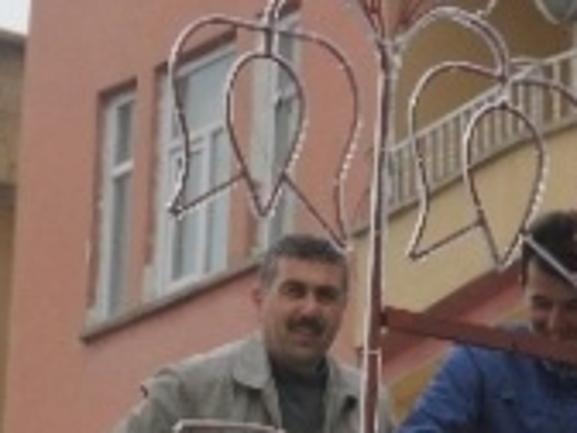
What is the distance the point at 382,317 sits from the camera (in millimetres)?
15393

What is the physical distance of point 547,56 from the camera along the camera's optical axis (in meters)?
40.1

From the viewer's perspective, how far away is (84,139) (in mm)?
42482

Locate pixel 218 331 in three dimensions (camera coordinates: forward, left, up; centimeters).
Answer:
(4067, 42, -68)

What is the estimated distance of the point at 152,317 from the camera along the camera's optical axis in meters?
41.5

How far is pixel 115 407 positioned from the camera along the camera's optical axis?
1636 inches

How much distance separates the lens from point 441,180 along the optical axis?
126 feet

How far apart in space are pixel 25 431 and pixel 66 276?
1019 millimetres

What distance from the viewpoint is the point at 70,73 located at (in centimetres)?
4274

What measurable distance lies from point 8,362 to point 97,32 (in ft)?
7.47

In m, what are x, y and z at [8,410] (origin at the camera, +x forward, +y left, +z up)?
(42.97, 1.75, -1.21)

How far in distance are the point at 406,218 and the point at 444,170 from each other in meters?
1.29

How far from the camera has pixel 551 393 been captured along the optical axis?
1689 cm

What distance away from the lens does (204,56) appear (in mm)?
40671

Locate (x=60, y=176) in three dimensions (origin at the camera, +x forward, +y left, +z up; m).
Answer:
(42.74, 1.42, 0.25)

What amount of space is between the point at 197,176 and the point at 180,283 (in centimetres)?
95

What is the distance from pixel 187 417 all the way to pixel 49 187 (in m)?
26.0
